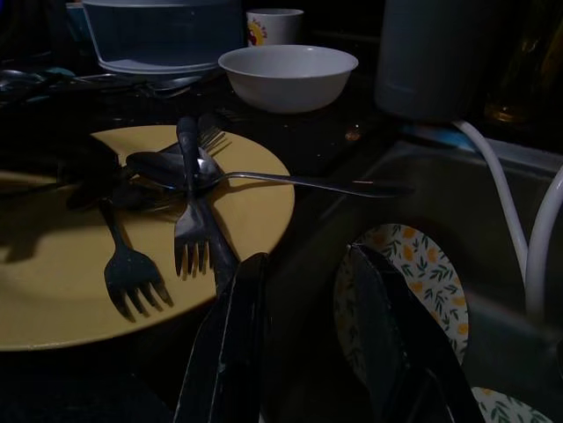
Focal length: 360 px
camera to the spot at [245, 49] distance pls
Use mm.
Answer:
434
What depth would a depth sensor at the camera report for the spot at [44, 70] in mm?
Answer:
485
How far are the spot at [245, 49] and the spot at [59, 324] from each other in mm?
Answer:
381
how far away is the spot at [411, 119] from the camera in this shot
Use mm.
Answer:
384
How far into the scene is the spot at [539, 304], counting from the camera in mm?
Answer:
247
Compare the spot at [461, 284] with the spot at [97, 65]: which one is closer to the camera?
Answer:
spot at [461, 284]
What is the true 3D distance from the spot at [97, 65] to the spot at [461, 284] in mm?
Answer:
584
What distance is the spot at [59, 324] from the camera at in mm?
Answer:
141
